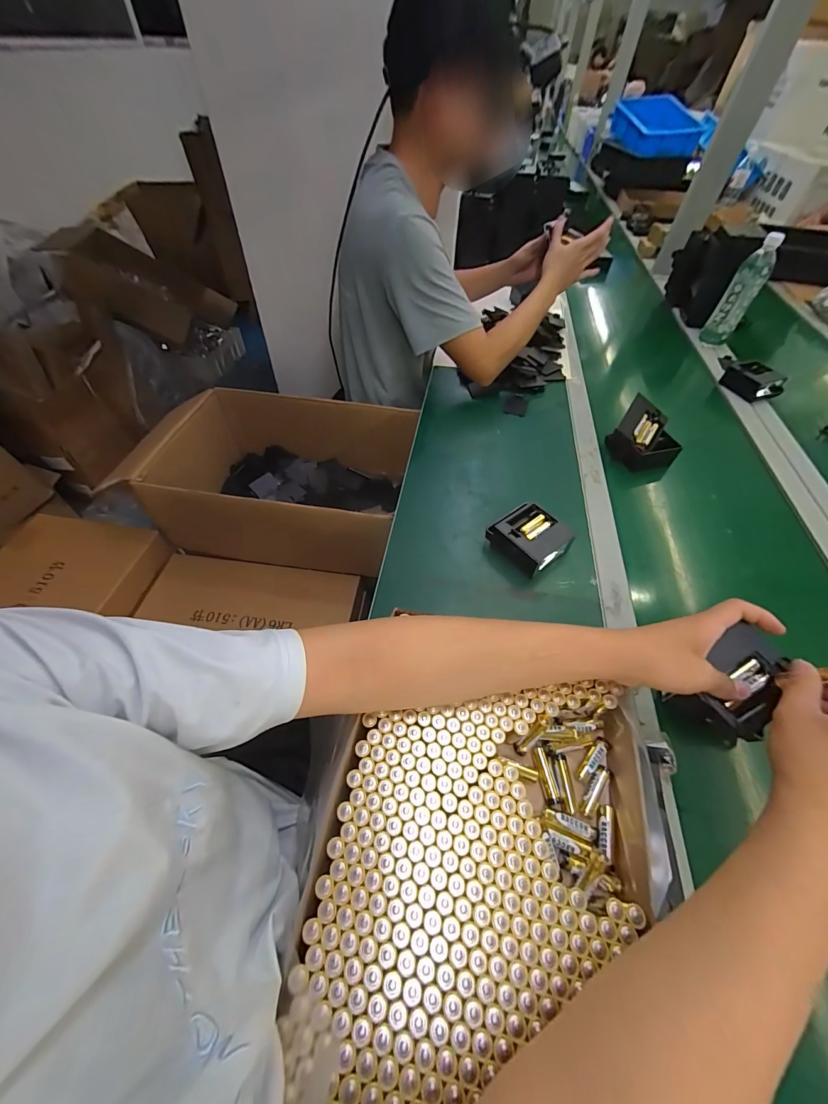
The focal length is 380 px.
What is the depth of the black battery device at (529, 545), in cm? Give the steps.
Edges: (505, 515), (557, 558)
Real size ≈ 9.8 cm
Size in the image = √((557 − 505)² + (558 − 515)²) = 67 px
Distance = focal length × real size ÷ size in the image = 380 × 9.8 ÷ 67 = 55.6 cm
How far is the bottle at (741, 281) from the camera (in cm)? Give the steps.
Edges: (781, 232), (705, 344)
Real size ≈ 32.5 cm
Size in the image = √((781 − 705)² + (344 − 232)²) = 135 px
Distance = focal length × real size ÷ size in the image = 380 × 32.5 ÷ 135 = 91.5 cm
